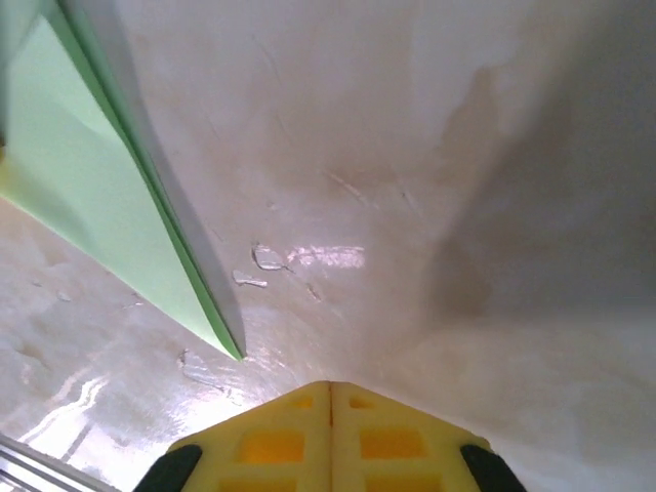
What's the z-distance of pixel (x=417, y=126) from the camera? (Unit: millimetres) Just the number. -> 70
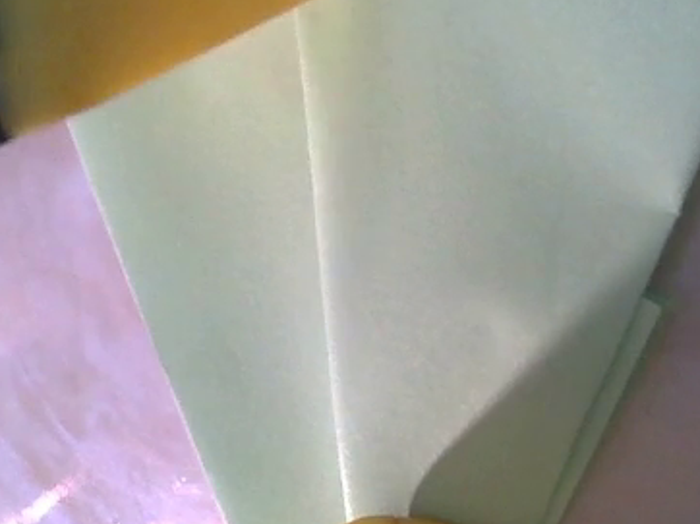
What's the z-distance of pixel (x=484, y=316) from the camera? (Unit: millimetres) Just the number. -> 77
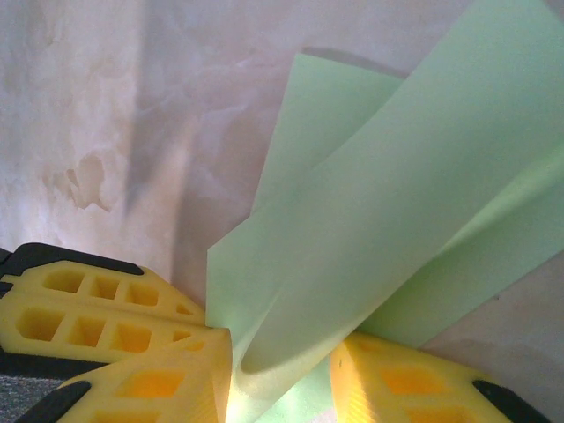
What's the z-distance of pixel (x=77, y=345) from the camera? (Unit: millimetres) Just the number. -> 95
